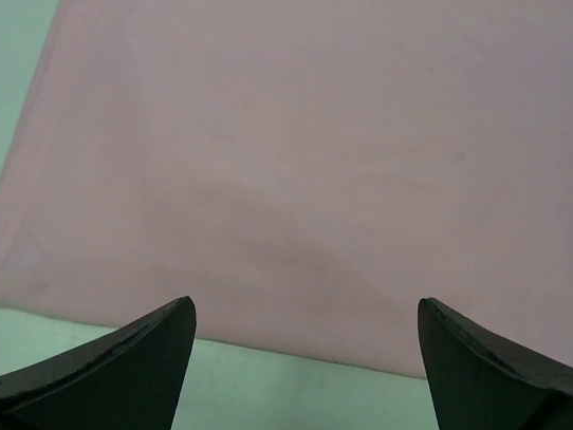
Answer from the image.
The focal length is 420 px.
- Along the gripper's forward direction, how far do the fingertips have left to the pink fabric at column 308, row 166? Roughly is fine.
- 15 cm
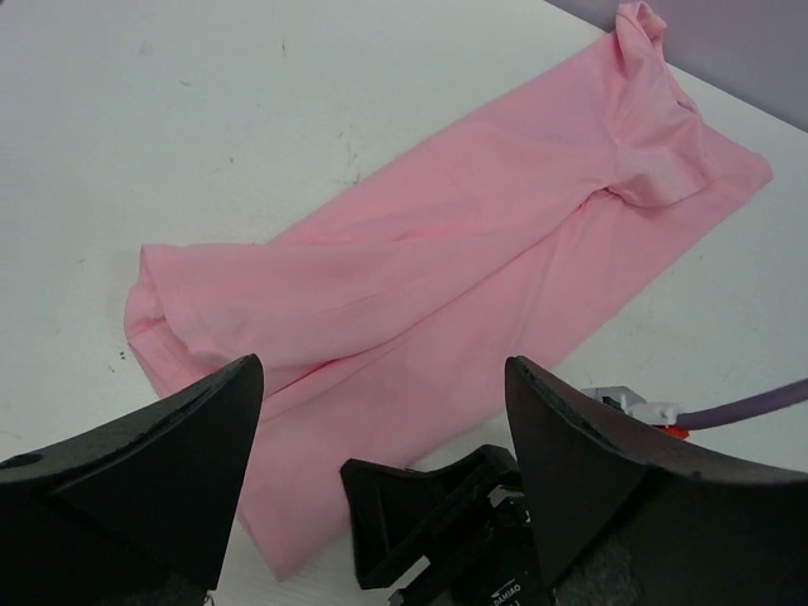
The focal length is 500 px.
- Along the gripper's forward direction, how far do the fingertips have left to the pink fabric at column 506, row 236? Roughly is fine.
- 23 cm
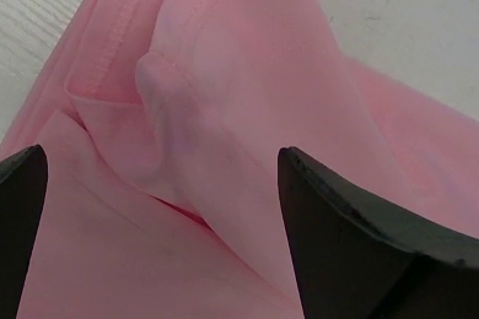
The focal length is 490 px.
- Along the gripper's forward direction, how far do the fingertips have left to the pink cloth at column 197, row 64? Roughly is fine.
- 6 cm
